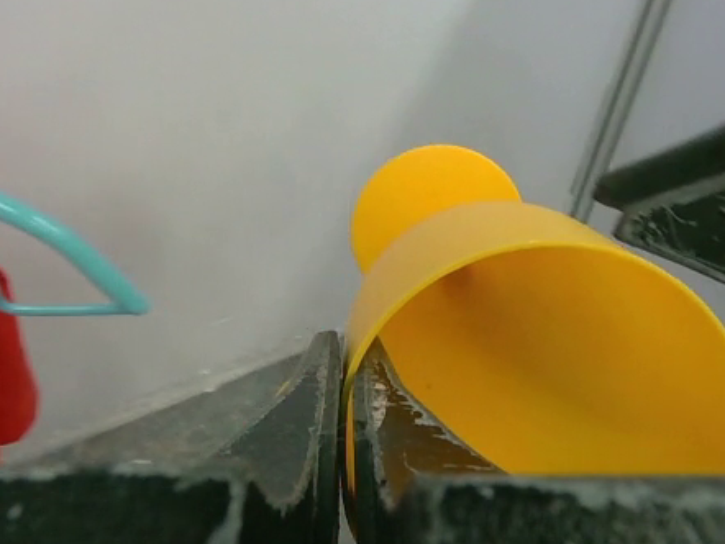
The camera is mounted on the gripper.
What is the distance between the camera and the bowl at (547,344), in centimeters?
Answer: 18.5 cm
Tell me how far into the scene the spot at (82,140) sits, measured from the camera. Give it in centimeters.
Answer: 47.1 cm
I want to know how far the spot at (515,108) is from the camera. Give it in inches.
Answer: 29.4 in
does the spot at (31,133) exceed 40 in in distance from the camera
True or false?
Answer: False
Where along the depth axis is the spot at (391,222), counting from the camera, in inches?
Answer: 10.8 in
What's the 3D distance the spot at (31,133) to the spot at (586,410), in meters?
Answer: 0.427 m
